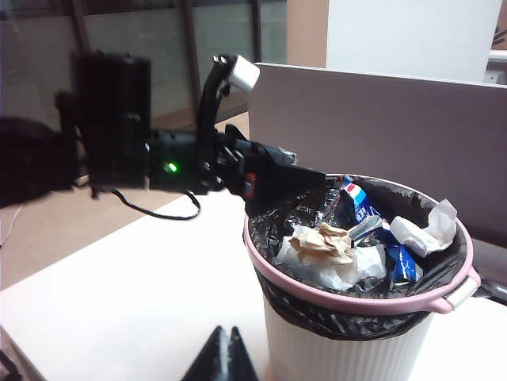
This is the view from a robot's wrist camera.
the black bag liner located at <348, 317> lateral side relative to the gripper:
right
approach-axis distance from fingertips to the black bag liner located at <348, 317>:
150 mm
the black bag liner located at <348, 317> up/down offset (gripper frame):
177 mm down
